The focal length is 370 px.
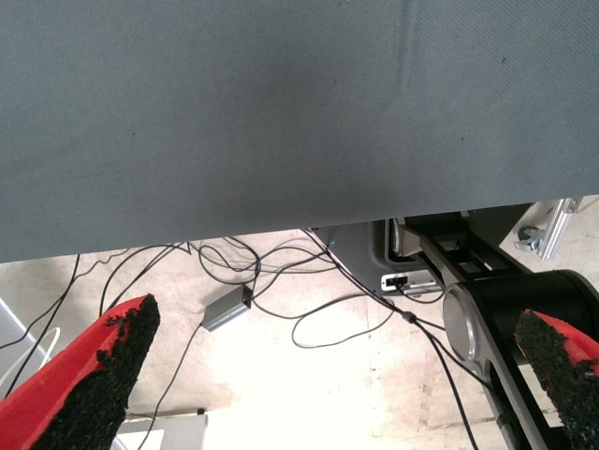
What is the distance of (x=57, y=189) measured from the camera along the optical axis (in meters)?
0.182

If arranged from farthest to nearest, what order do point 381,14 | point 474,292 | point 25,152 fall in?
point 474,292 → point 25,152 → point 381,14

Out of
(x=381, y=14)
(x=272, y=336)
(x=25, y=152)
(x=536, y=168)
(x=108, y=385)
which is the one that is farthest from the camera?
(x=272, y=336)

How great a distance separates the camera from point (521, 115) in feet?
0.579

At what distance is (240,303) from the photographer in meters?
1.334

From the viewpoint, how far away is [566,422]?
0.256ft

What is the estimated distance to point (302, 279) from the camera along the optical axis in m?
1.386

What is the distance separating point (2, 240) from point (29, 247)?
0.043ft

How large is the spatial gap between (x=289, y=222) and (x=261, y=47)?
0.088 meters

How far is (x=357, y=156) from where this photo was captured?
0.599 feet

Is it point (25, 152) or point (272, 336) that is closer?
point (25, 152)

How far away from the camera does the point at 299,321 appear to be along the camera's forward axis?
1.516 m

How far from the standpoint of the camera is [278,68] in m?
0.157

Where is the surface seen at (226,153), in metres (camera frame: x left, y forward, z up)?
(0.039, 0.177, 0.037)

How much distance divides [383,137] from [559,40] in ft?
0.279

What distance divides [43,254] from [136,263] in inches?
45.25

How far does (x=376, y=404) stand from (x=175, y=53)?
2.087 metres

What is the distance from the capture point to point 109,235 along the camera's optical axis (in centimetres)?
19.9

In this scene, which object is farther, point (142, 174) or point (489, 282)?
point (489, 282)

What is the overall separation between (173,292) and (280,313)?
425 mm

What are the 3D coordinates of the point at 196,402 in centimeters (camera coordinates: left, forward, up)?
(55.2, 181.8, -87.4)

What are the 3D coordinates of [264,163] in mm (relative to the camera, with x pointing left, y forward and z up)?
(21, 182, 32)

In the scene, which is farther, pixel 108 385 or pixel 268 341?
pixel 268 341
